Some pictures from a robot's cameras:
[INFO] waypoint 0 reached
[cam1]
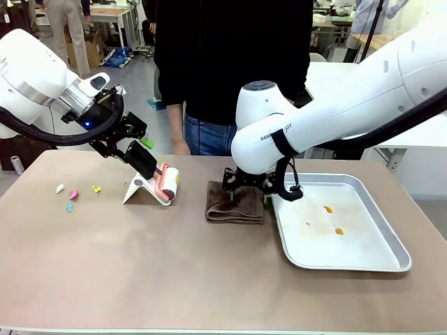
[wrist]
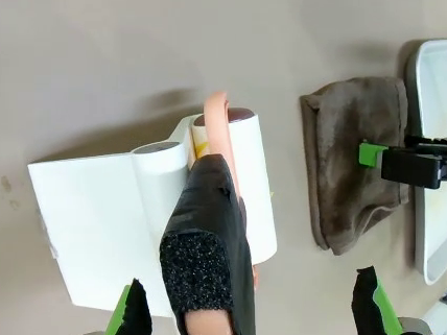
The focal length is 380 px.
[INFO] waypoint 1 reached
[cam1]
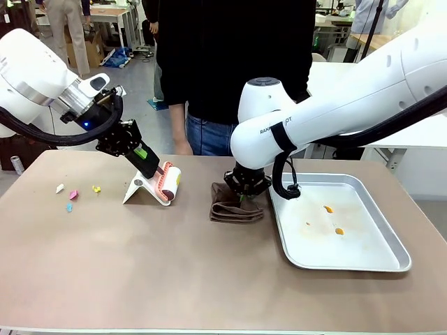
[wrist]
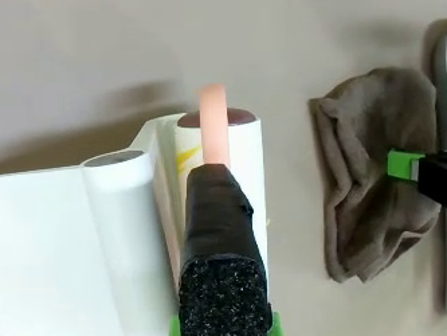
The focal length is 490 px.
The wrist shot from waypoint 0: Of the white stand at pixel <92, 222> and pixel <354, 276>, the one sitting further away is pixel <354, 276>.
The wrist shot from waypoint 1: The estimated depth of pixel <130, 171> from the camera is 17 cm.
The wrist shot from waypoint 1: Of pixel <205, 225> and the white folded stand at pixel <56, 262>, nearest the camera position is pixel <205, 225>.
